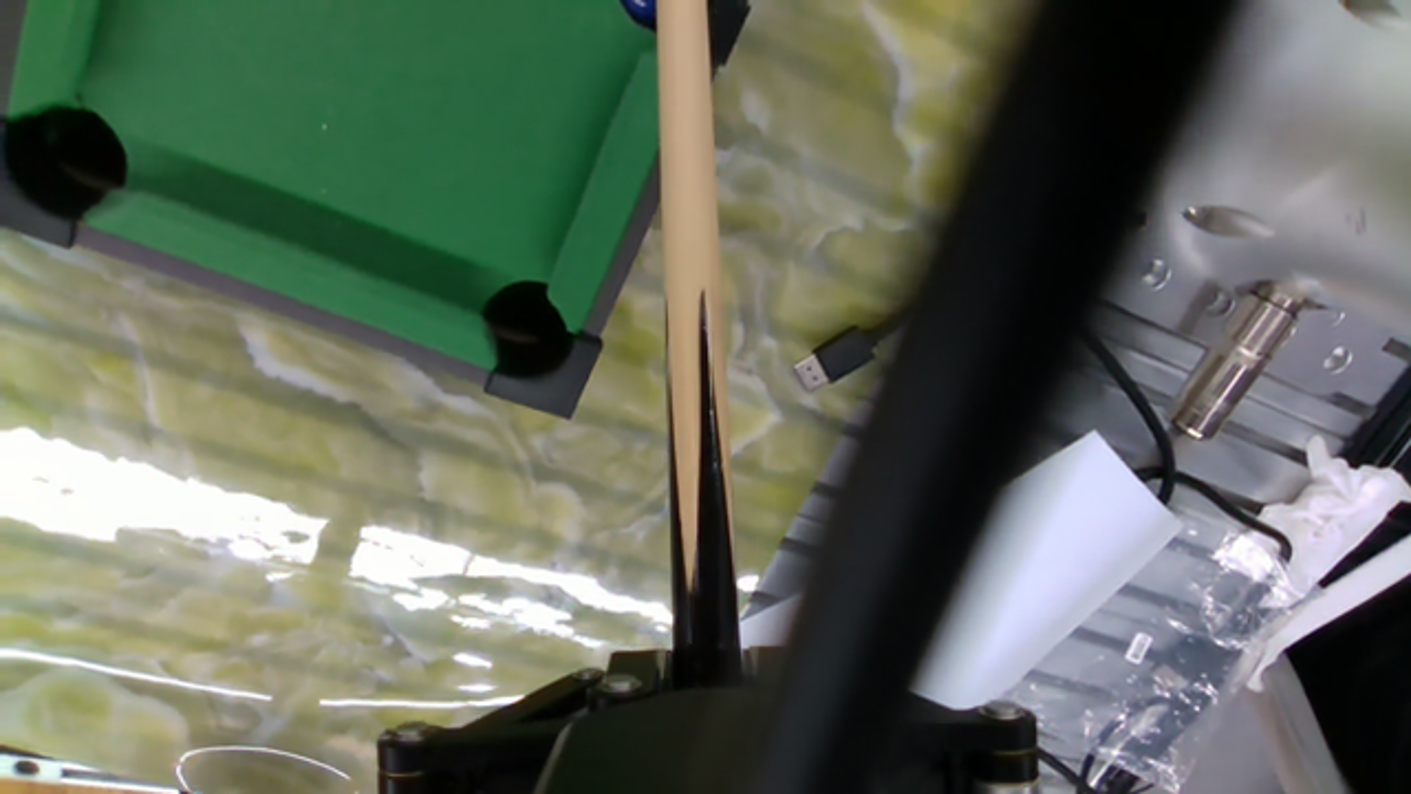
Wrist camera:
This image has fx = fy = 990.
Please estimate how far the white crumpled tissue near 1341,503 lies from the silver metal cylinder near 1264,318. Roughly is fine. 16 cm
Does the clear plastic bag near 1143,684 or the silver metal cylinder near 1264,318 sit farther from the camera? The clear plastic bag
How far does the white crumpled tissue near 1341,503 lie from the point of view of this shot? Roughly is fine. 65 cm
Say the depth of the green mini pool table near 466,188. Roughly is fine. 44 cm
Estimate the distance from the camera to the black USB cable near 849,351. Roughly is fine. 56 cm
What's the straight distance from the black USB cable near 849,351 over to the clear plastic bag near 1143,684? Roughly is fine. 36 cm
